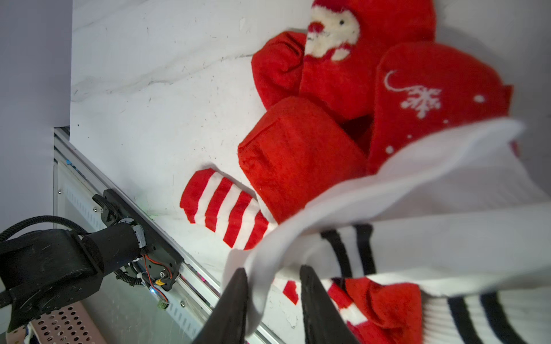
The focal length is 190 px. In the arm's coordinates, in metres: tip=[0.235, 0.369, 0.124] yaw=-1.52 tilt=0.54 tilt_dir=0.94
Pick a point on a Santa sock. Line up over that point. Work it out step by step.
Santa sock: pixel (439, 91)
Going straight down, the gripper lands at: (273, 278)
Gap right in the image ≈ 0.073 m
Gap up in the image ≈ 0.089 m
Image right, in the arm's axes = (cos(yaw), sin(yaw)) = (cos(-1.52), sin(-1.52)) = (0.051, -0.999)
Image up, in the arm's axes = (-sin(yaw), cos(yaw)) = (0.999, 0.051)
Move = gap right · image right + gap up · image up = 0.073 · (0.051, -0.999) + 0.089 · (0.999, 0.051) = (0.093, -0.068) m
Target = tip + move = (0.235, 0.369) + (0.093, -0.068) = (0.328, 0.301) m
Length of the move = √(0.093² + (-0.068)²) = 0.115 m
Lined up already (within 0.02 m)? 0.115 ≥ 0.02, so no
